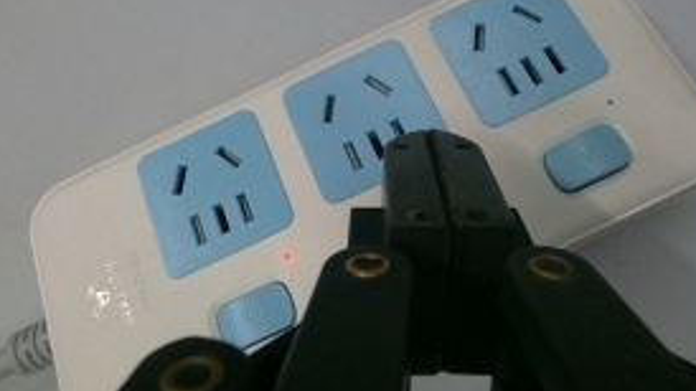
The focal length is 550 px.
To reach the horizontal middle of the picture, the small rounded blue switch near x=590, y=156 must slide left.
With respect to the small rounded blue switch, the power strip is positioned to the left in the frame.
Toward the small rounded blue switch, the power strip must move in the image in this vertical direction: up.
